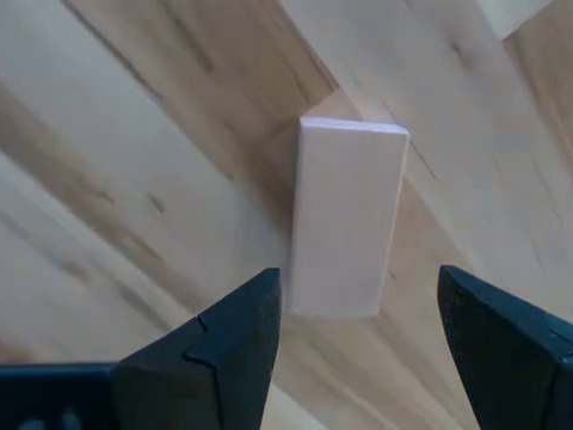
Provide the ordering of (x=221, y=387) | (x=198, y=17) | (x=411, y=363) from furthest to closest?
(x=411, y=363), (x=198, y=17), (x=221, y=387)

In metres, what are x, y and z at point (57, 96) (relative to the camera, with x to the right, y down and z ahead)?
(-0.065, -0.034, 0.117)

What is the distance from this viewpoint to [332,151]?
0.359 ft

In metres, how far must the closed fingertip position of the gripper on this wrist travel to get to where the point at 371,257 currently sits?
0.015

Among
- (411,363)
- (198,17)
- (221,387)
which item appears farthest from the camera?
(411,363)

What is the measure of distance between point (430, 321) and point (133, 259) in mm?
111

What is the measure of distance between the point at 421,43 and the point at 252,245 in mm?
83

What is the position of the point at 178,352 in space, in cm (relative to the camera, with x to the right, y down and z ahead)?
(-1.7, 2.2, 6.3)

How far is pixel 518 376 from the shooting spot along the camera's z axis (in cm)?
6.5

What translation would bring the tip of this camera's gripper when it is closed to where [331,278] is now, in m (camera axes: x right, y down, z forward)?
(-0.007, 0.002, 0.016)

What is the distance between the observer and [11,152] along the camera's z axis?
0.124 m

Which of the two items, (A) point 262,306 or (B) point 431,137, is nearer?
(A) point 262,306

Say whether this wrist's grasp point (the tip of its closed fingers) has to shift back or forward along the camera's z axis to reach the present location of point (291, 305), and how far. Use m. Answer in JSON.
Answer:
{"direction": "forward", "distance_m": 0.020}

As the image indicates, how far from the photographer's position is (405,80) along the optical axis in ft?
0.374

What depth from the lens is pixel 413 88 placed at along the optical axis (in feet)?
0.377

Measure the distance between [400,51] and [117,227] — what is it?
105 mm

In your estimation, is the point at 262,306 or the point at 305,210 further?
the point at 305,210

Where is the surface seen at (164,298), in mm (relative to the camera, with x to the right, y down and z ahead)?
(-43, 29, 142)

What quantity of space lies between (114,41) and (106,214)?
0.052m

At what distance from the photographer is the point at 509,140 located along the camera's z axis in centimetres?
12.0

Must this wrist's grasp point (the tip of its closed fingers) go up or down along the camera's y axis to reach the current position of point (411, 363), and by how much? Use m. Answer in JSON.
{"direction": "down", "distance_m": 0.042}

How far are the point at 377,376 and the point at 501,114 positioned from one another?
11.1 cm

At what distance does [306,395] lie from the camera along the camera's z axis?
16.0cm

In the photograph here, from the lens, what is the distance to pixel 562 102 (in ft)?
0.378

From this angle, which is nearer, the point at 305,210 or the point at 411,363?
the point at 305,210

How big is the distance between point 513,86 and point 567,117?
0.023 metres

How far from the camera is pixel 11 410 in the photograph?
4.0 cm
